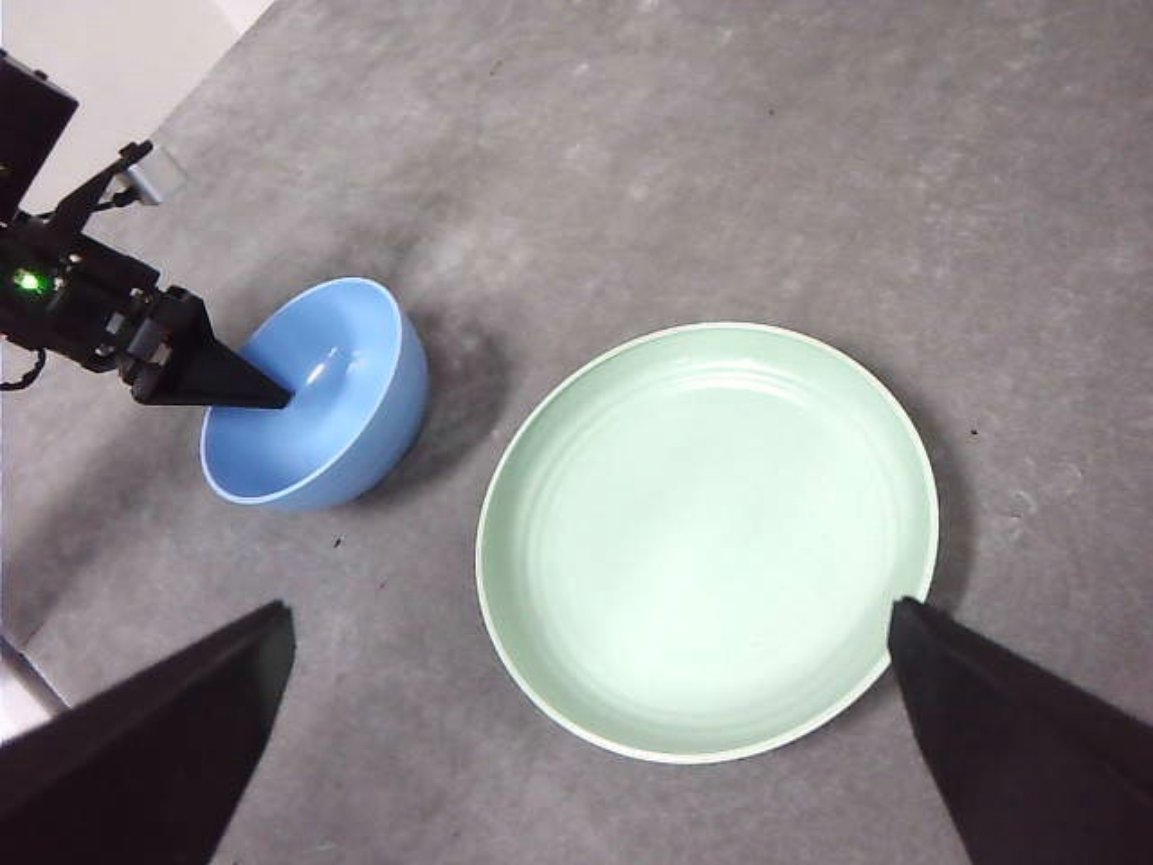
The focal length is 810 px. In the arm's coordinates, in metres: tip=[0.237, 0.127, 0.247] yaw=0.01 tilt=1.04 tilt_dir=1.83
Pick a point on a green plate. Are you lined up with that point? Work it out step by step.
Green plate: pixel (710, 530)
Going straight down, the gripper lands at: (828, 850)
Gap right in the image ~ -0.029 m
Gap up in the image ~ 0.127 m
Image right, in the arm's axes = (cos(yaw), sin(yaw)) = (cos(0.01), sin(0.01)) = (1.000, 0.010)
Image up, in the arm's axes = (-sin(yaw), cos(yaw)) = (-0.010, 1.000)
Move = gap right * image right + gap up * image up = -0.029 * (1.000, 0.010) + 0.127 * (-0.010, 1.000) = (-0.030, 0.127) m
New position = tip + move = (0.237, 0.127) + (-0.030, 0.127) = (0.207, 0.254) m
Length of the move = sqrt((-0.030)**2 + 0.127**2) = 0.130 m
Lined up (within 0.02 m)? 0.130 >= 0.02, so no
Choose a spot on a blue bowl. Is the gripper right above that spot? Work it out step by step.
Blue bowl: pixel (316, 404)
Going straight down, the gripper lands at: (828, 850)
Gap right in the image ~ -0.255 m
Gap up in the image ~ 0.244 m
Image right, in the arm's axes = (cos(yaw), sin(yaw)) = (cos(0.01), sin(0.01)) = (1.000, 0.010)
Image up, in the arm's axes = (-sin(yaw), cos(yaw)) = (-0.010, 1.000)
Move = gap right * image right + gap up * image up = -0.255 * (1.000, 0.010) + 0.244 * (-0.010, 1.000) = (-0.257, 0.241) m
New position = tip + move = (0.237, 0.127) + (-0.257, 0.241) = (-0.020, 0.368) m
Length of the move = sqrt((-0.257)**2 + 0.241**2) = 0.352 m
Lined up (within 0.02 m)? 0.352 >= 0.02, so no
